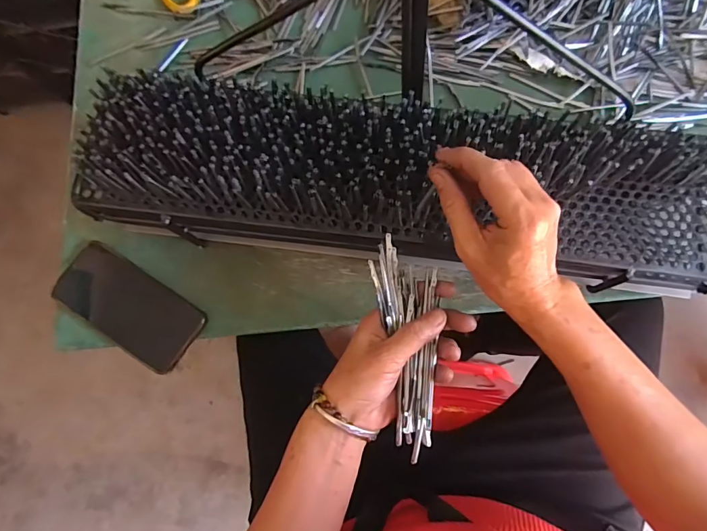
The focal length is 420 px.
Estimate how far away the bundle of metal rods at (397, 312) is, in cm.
33.7
